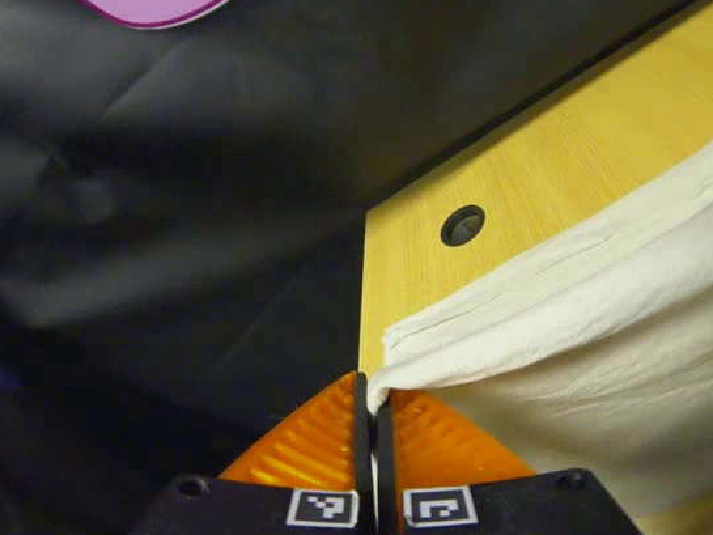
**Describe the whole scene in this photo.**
A gripper with orange, ribbed fingers and square black-and-white markers is pinching the corner of a cream-coloured cloth. The cloth lies over a light wooden surface that has a round black fitting in it. Dark material fills the left and top of the view, with part of a rounded purple object at the top edge.

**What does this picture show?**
It shows an orange-fingered gripper holding the corner of a pale cloth at the edge of a light wooden surface.

**Compute the depth of the yellow wooden table @ 589,147 in camera coordinates. Round it.**
Approximately 36 cm

**Let me check the distance from the point at 253,407 to the yellow wooden table @ 589,147. Round it.**
Approximately 74 cm

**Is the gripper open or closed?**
Closed, pinching the cloth

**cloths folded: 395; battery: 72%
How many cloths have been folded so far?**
395 cloths

